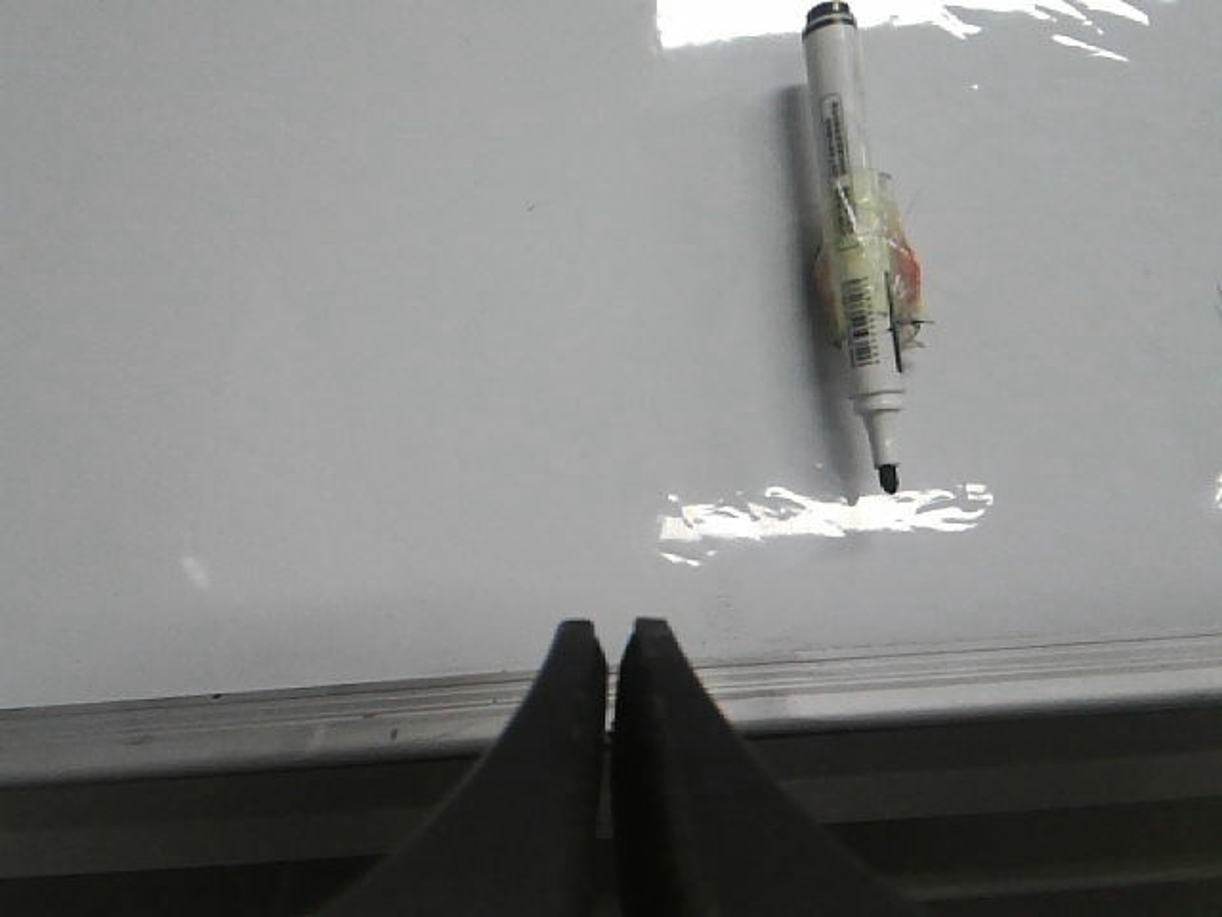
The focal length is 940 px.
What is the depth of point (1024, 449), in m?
0.27
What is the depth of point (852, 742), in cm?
25.6
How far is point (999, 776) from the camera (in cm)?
26.6
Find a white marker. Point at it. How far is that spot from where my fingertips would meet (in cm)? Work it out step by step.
Where the fingertips would meet: pixel (608, 688), depth ≈ 11.6 cm
White marker: pixel (854, 239), depth ≈ 25.3 cm
Forward = object depth − fingertip depth = 25.3 − 11.6 = 13.7 cm
Right of the fingertips ≈ 6.5 cm
Down from the fingertips ≈ -8.1 cm
Total distance = √(forward² + right² + down²) = √(13.7² + 6.5² + (-8.1)²) = 17.2 cm
